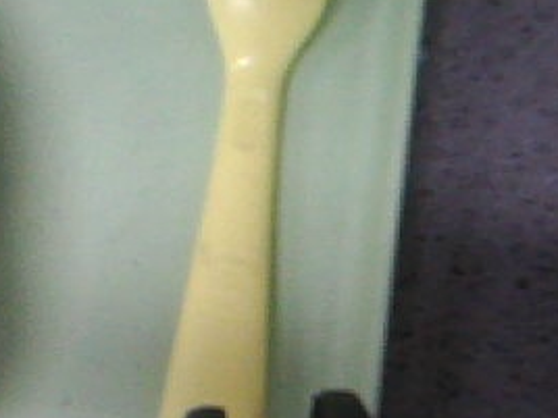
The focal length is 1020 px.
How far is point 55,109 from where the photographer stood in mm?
212

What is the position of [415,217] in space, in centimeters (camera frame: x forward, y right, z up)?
(21.9, 2.9, -0.2)

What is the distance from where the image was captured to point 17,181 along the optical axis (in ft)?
0.690

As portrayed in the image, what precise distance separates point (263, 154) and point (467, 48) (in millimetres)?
52

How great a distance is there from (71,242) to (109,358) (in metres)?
0.025

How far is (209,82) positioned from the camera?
215mm

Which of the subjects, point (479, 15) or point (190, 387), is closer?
point (190, 387)

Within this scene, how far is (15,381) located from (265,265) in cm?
5.5

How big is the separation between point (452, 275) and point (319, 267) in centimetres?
2.9

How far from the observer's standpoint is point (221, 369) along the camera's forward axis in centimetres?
20.5

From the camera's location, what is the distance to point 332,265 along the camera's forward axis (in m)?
0.213

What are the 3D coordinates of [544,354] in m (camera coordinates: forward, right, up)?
(0.218, 0.056, -0.031)

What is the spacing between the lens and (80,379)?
0.678 ft

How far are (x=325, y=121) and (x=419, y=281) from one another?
39 mm

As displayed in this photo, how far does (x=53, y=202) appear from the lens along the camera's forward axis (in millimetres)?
210

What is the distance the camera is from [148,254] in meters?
0.210

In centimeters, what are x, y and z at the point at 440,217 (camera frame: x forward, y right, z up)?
(22.0, 3.4, -0.2)

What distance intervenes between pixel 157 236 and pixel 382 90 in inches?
2.20

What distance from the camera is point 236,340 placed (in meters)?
0.206
